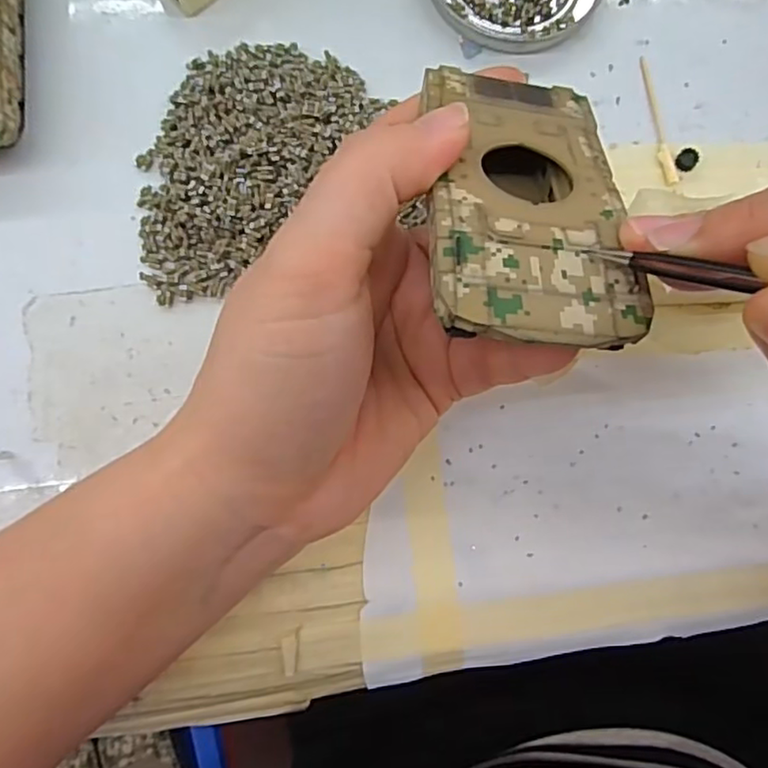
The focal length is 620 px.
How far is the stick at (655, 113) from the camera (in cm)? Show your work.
Edge pixels: (639, 60), (673, 185)
True size ≈ 5.6 cm
Size in pixels = √((673 − 639)² + (185 − 60)²) = 130 px
Depth = focal length × true size / size in pixels = 620 × 5.6 / 130 = 26.7 cm
